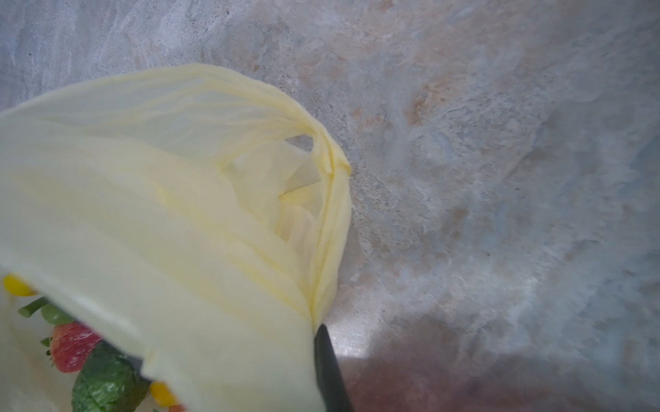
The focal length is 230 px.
viewer distance to pixel (517, 229): 4.7 in.
pixel (470, 192) camera depth: 4.9 in.
estimated depth of pixel (567, 41): 4.3 in.
sensor-to-pixel (502, 225) distance: 4.7 in.
3D distance between pixel (517, 229) and pixel (470, 192): 1.1 in.
